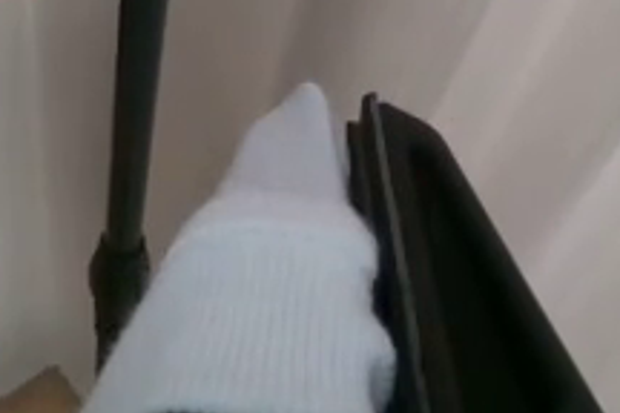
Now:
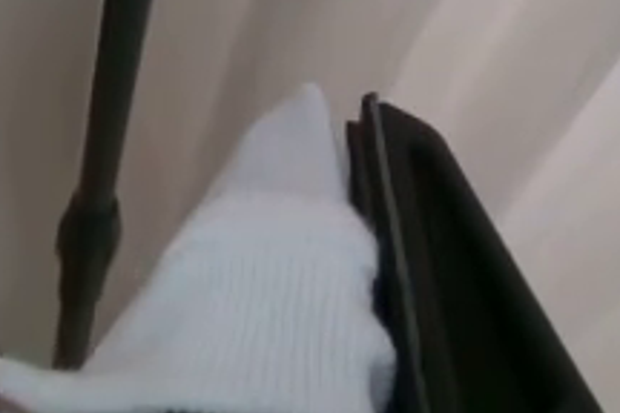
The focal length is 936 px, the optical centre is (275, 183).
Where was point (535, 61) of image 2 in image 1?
[575, 91]
